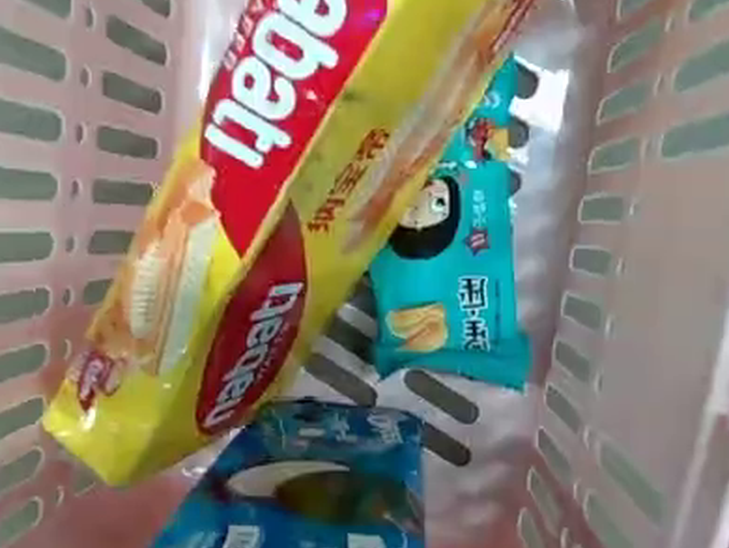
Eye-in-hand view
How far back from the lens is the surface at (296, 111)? About 16.8 centimeters.
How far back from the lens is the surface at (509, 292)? About 24.8 centimeters.
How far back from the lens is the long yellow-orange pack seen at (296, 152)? About 17.2 centimeters.
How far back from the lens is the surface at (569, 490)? About 22.4 centimeters.
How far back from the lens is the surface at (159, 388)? About 19.7 centimeters.
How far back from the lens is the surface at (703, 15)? About 18.3 centimeters.
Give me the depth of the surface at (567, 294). About 26.1 centimeters.
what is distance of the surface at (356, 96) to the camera About 17.3 centimeters.
